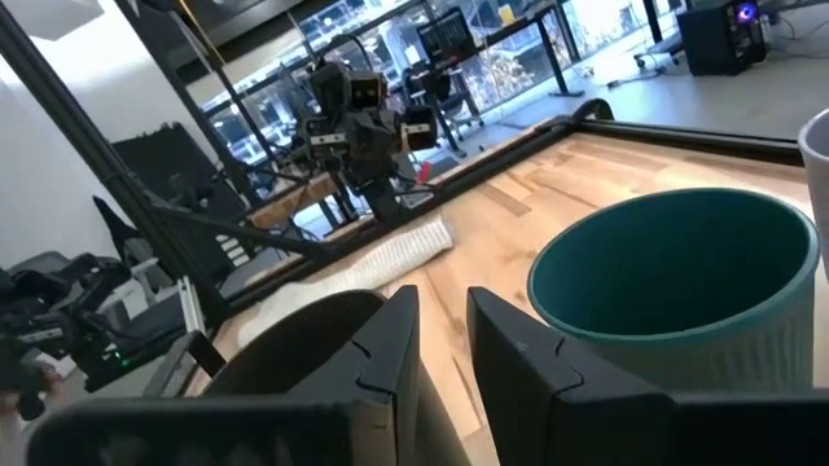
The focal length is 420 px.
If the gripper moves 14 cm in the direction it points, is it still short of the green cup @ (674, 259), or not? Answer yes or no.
no

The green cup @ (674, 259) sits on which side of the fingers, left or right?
right

